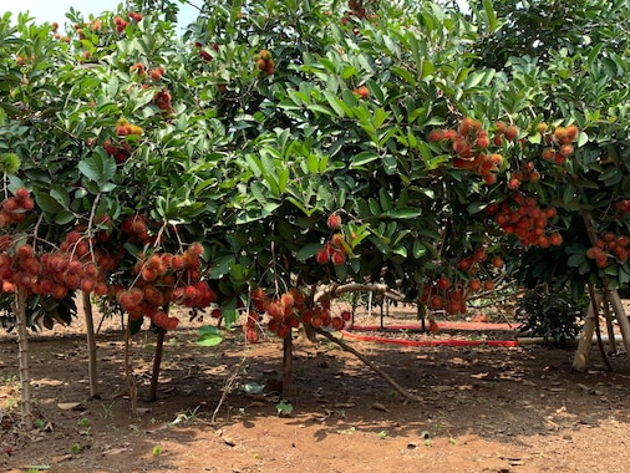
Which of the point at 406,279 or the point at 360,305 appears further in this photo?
the point at 360,305

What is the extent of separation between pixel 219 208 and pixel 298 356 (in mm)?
2770

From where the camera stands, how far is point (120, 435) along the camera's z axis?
11.2 feet

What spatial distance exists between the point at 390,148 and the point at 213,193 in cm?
92

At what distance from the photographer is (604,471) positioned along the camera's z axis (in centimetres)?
299

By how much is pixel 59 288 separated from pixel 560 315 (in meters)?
5.09

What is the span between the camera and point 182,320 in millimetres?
9586

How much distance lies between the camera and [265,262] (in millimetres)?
3426

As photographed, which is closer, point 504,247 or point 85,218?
point 85,218

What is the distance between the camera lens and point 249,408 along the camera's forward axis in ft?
13.1

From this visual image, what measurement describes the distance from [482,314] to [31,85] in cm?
835

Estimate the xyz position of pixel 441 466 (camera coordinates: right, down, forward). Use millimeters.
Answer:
(575, 1045, 3026)

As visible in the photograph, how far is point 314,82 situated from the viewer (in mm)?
3991

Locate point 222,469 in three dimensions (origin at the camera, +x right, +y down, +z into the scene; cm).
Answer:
(-41, 103, 293)

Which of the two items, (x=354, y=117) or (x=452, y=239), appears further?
(x=452, y=239)

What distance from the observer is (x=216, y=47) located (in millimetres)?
4545

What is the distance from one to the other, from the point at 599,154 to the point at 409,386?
1974mm

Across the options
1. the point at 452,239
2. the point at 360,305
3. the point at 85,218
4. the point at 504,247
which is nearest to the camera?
the point at 85,218

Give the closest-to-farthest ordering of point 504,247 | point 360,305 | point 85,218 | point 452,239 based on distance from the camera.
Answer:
point 85,218
point 452,239
point 504,247
point 360,305

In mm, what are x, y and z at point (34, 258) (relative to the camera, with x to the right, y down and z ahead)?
(-1243, 96, 2931)

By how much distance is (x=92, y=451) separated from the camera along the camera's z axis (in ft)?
10.2

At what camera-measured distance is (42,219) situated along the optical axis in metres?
3.35

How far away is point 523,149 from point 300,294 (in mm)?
1442
